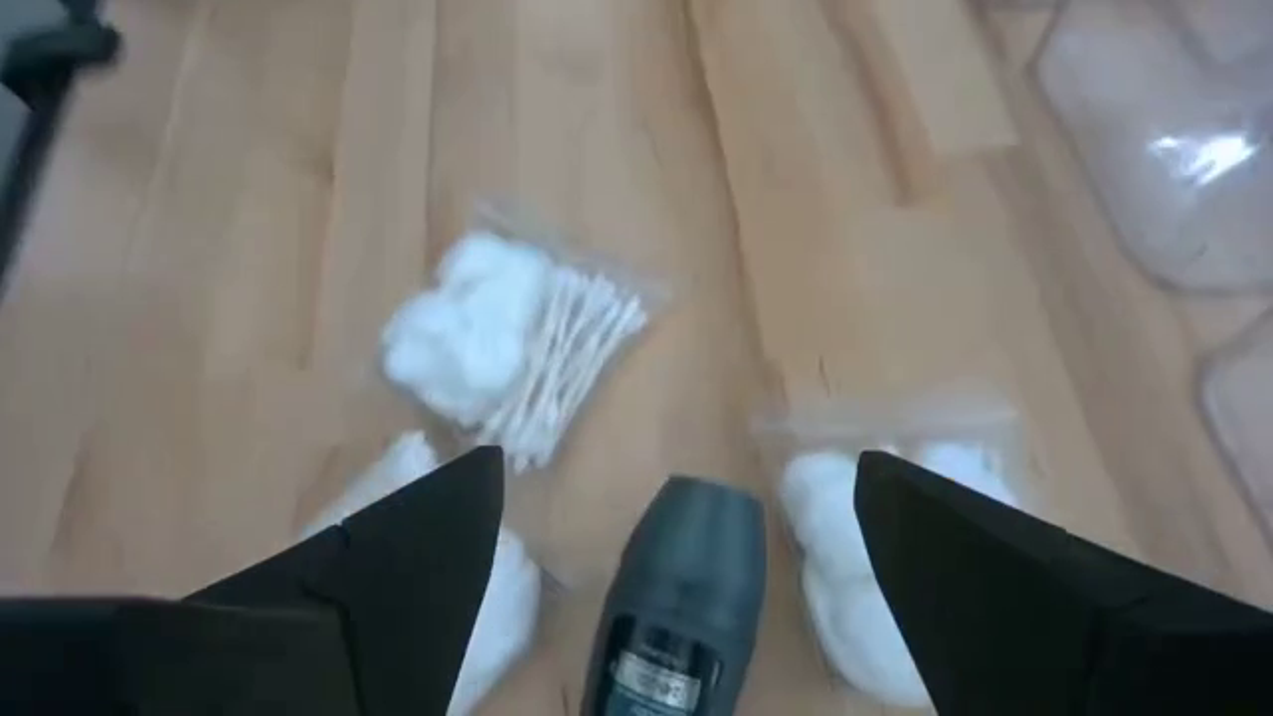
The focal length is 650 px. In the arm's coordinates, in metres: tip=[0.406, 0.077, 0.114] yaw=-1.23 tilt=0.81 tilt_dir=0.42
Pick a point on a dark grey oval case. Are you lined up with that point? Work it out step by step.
Dark grey oval case: pixel (685, 595)
Where the gripper would land if it went straight down: (691, 553)
Error right in the image ≈ -0.002 m
Error up in the image ≈ -0.012 m
Image right, in the arm's axes = (cos(yaw), sin(yaw)) = (cos(-1.23), sin(-1.23)) = (0.334, -0.942)
Image up, in the arm's axes = (-sin(yaw), cos(yaw)) = (0.942, 0.334)
Move = error right × image right + error up × image up = -0.002 × (0.334, -0.942) + (-0.012) × (0.942, 0.334) = (-0.012, -0.002) m
Target = tip + move = (0.406, 0.077) + (-0.012, -0.002) = (0.394, 0.075) m
Length of the move = √((-0.012)² + (-0.002)²) = 0.012 m
Lined up (within 0.02 m)? 0.012 < 0.02, so yes
